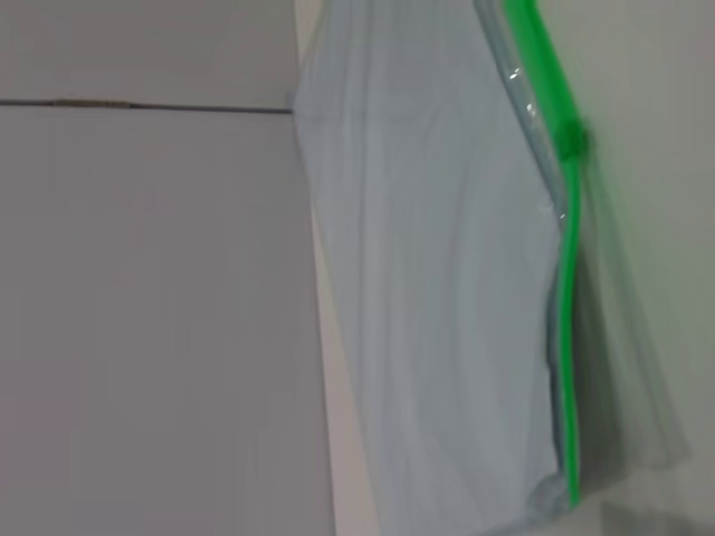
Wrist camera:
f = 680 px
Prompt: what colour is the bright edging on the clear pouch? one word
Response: green

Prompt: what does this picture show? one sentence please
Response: a clear plastic pouch with a bright green zip edge and something pale and flat inside, lying on a light surface next to a grey panelled area.

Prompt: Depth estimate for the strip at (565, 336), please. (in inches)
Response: Looks like 8.3 in.

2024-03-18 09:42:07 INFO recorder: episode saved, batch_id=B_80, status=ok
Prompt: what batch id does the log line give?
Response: the batch id is B_80

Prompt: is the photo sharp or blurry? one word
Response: blurry

